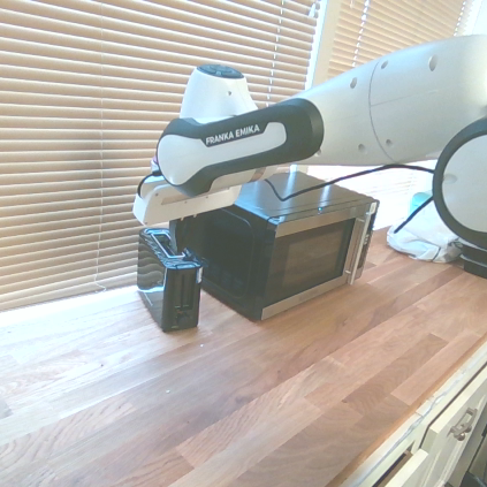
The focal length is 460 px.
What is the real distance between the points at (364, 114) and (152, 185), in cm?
37.8
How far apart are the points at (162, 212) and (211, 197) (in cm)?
9.7
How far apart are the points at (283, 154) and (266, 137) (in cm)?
2.7
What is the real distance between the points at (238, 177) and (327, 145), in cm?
18.1
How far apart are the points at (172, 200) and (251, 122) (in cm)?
29.3
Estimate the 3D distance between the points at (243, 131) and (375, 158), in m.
0.145
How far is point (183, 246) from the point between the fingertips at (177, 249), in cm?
1.7
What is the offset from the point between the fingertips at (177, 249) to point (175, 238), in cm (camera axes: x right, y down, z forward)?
0.2, -1.7, -3.1
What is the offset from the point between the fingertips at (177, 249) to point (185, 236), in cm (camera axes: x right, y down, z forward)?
2.0, -2.2, -2.8
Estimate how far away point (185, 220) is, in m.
0.813
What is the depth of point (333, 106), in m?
0.455
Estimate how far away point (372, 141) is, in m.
0.451
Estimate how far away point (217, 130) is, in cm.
52.3
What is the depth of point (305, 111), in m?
0.456
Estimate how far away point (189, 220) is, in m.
0.819
